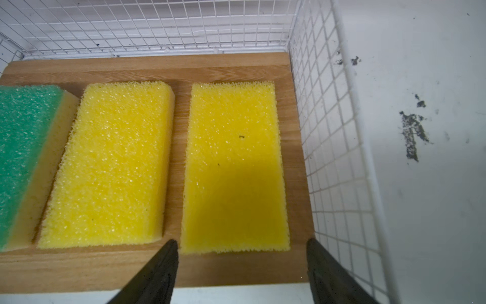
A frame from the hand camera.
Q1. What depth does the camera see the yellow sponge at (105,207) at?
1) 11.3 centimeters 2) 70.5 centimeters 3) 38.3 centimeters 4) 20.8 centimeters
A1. 1)

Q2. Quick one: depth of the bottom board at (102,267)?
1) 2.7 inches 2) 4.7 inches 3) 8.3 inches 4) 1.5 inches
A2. 2)

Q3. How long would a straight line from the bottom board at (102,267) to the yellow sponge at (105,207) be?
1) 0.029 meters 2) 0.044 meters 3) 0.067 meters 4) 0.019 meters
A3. 2)

